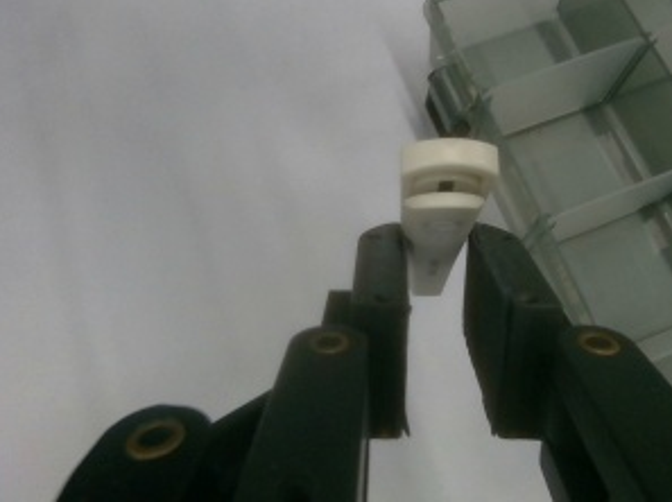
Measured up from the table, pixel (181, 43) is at 0 inches.
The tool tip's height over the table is 3 inches.
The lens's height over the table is 7 inches.
